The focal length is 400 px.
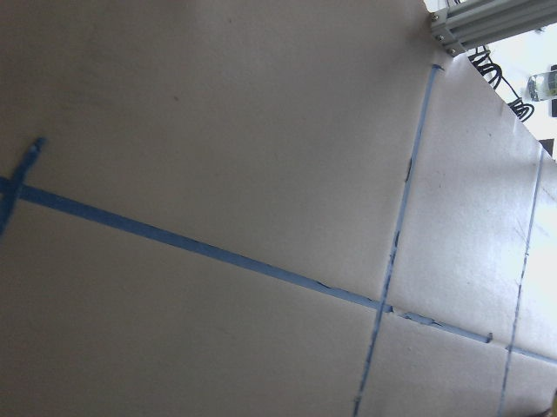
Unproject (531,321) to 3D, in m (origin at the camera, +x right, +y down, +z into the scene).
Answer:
(0.484, 0.214, 0.773)

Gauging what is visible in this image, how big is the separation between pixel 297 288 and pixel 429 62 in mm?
366

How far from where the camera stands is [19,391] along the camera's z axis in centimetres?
26.1

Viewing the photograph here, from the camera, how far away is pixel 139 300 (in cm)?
30.9

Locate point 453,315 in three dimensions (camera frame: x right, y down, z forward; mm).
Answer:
(258, 155, 596)

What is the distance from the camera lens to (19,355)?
261mm

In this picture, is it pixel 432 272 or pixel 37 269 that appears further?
pixel 432 272

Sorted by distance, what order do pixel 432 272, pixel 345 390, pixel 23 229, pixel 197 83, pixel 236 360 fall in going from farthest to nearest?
pixel 432 272, pixel 345 390, pixel 236 360, pixel 197 83, pixel 23 229

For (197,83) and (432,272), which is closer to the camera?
(197,83)

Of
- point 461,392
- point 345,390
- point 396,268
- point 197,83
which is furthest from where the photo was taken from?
point 461,392

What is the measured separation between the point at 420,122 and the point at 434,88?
0.201 feet

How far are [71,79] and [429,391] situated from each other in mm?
563

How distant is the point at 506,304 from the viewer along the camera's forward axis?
703mm

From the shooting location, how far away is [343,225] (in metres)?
0.448

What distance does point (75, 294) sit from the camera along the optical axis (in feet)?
0.924

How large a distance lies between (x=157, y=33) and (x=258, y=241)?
0.637ft

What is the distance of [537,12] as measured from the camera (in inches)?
18.74

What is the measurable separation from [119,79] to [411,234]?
0.390 metres

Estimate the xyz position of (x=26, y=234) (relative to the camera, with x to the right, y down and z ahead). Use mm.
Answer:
(-165, 15, 263)

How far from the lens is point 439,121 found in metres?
0.566

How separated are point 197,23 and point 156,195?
14.9 cm

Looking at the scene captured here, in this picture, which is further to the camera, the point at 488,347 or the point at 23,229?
the point at 488,347

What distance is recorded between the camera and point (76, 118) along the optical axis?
28.2cm
